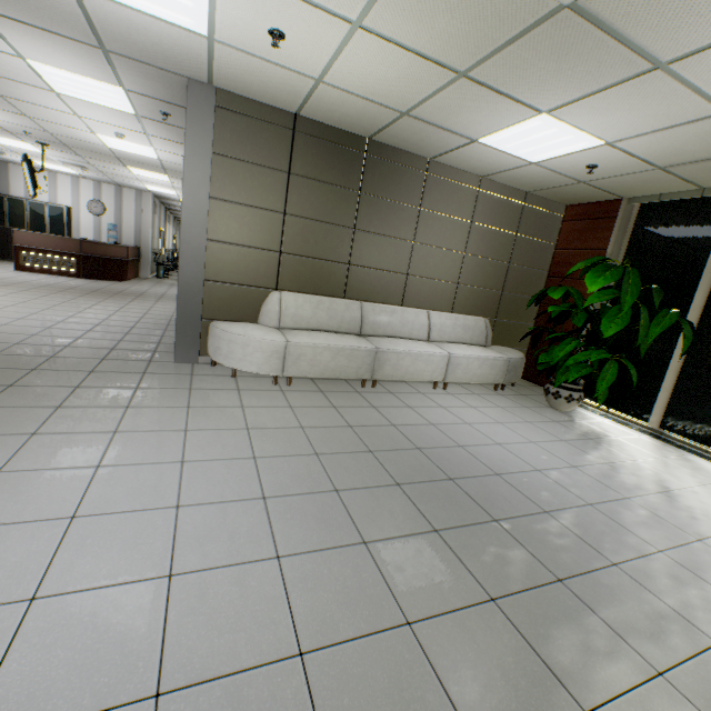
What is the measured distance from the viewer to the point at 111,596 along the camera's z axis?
152 centimetres

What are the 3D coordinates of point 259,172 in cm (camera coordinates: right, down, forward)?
(-121, -229, 446)

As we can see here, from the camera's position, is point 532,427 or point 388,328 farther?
point 388,328

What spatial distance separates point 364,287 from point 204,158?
2607 millimetres

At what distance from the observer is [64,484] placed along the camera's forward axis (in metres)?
2.12

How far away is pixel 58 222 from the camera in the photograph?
1266 cm

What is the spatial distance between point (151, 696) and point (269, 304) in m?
4.05

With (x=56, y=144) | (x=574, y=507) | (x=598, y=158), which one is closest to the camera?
(x=574, y=507)

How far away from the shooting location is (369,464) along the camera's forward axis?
2.91 meters

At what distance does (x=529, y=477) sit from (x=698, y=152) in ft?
12.7

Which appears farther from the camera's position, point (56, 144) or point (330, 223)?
point (56, 144)

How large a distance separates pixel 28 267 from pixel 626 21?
1405 centimetres

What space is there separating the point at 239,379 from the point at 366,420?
1723 mm

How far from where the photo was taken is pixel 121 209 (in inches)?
539

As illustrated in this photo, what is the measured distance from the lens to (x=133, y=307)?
26.1ft

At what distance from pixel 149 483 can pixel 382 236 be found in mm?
4345

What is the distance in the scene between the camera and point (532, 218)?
625 centimetres

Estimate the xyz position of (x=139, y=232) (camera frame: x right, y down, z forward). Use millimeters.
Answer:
(-8571, -4869, 14102)

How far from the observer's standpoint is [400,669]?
4.64ft

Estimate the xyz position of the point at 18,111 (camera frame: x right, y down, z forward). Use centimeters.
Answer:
(-588, -425, 620)

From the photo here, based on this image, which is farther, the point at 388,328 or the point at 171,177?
the point at 171,177

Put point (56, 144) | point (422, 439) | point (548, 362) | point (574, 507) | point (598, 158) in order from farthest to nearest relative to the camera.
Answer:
1. point (56, 144)
2. point (548, 362)
3. point (598, 158)
4. point (422, 439)
5. point (574, 507)

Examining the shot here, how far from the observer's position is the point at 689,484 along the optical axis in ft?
11.5
